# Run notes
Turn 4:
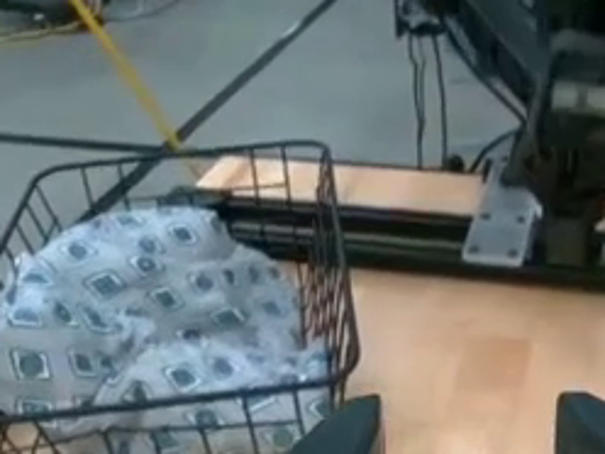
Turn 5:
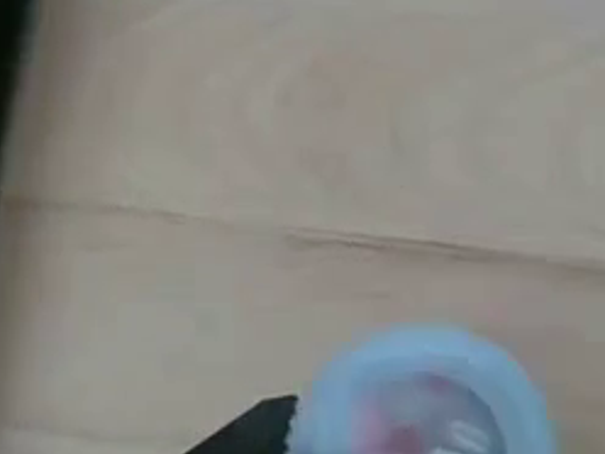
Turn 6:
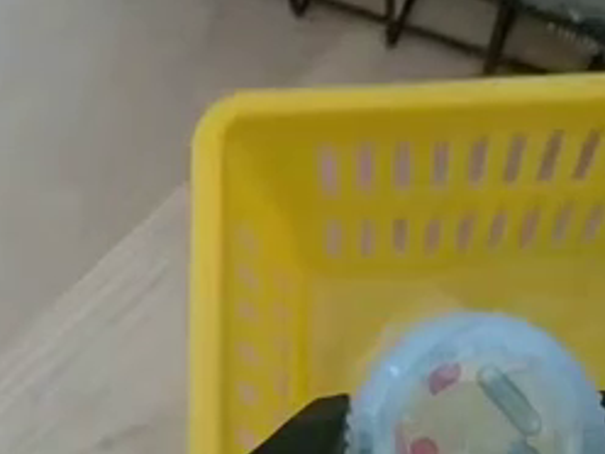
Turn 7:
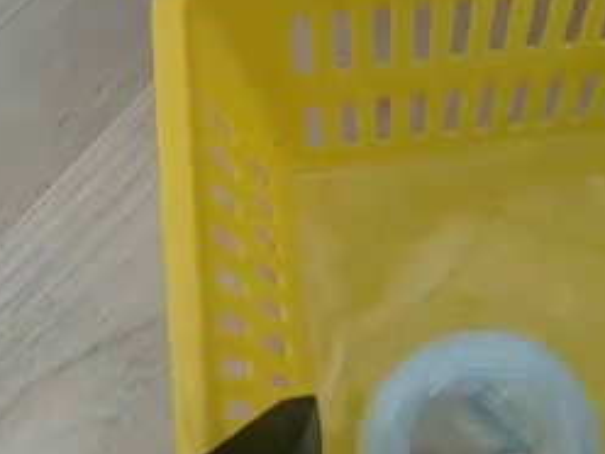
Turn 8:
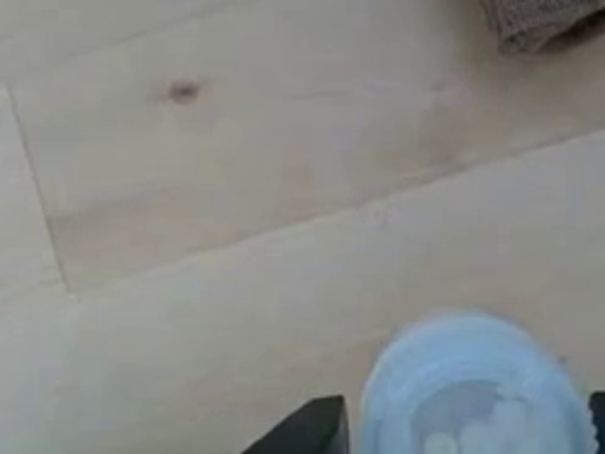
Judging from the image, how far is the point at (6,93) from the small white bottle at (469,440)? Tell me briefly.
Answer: 12.3 cm
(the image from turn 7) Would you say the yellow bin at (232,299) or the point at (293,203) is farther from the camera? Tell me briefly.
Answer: I think the point at (293,203).
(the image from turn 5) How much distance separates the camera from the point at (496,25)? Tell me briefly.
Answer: Around 15.9 cm.
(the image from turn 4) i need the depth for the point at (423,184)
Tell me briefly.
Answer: I'd say 77.2 cm.
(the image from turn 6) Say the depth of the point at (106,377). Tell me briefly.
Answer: Around 17.2 cm.
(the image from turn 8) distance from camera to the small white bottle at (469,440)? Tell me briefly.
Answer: 10.2 cm from the camera.
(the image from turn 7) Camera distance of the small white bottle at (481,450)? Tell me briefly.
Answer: The depth is 13.3 cm.
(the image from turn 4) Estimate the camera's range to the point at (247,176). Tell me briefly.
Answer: Around 80.8 cm.
